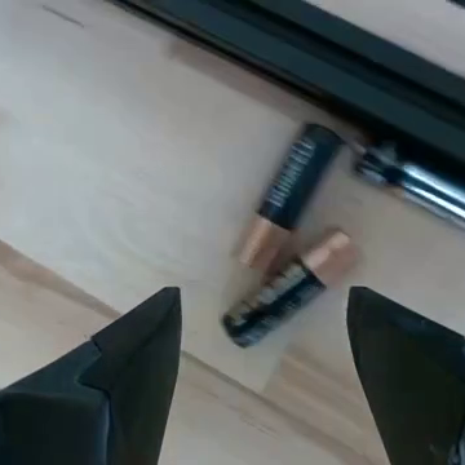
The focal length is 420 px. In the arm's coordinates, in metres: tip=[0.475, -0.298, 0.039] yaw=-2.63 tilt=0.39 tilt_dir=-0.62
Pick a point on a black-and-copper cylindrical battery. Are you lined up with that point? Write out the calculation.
Black-and-copper cylindrical battery: pixel (319, 266)
Spot straight below the gripper: (269, 295)
Offset right in the image ≈ 0.015 m
Offset up in the image ≈ 0.009 m
Image right, in the arm's axes = (cos(yaw), sin(yaw)) = (cos(-2.63), sin(-2.63)) = (-0.872, -0.490)
Image up, in the arm's axes = (-sin(yaw), cos(yaw)) = (0.490, -0.872)
Move = offset right × image right + offset up × image up = 0.015 × (-0.872, -0.490) + 0.009 × (0.490, -0.872) = (-0.009, -0.015) m
New position = tip + move = (0.475, -0.298) + (-0.009, -0.015) = (0.466, -0.313) m
Distance to move = √((-0.009)² + (-0.015)²) = 0.017 m
Lined up (within 0.02 m)? 0.017 < 0.02, so yes
